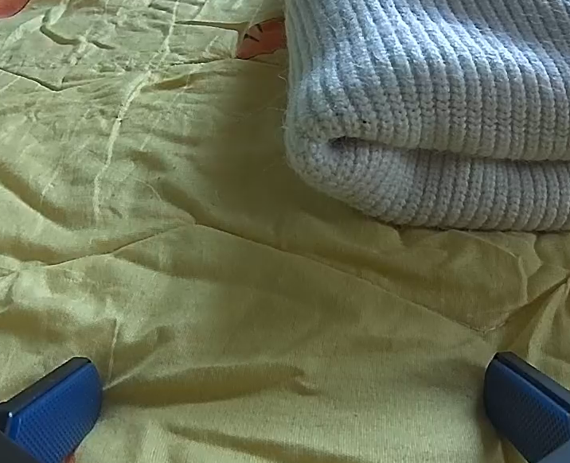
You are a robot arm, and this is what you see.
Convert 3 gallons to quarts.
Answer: 12 quarts
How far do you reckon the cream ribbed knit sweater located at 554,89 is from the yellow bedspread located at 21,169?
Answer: Estimated: 19.9 centimetres.
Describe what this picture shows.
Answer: A folded, pale grey ribbed knit item lies on wrinkled yellow-green fabric, with two blue gripper fingertips at the bottom corners.
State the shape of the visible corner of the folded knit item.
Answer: Rounded
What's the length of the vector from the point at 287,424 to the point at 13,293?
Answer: Around 9.3 centimetres, point to point.
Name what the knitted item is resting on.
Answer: Wrinkled yellow-green fabric
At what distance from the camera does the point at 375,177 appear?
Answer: Close to 18.2 centimetres.
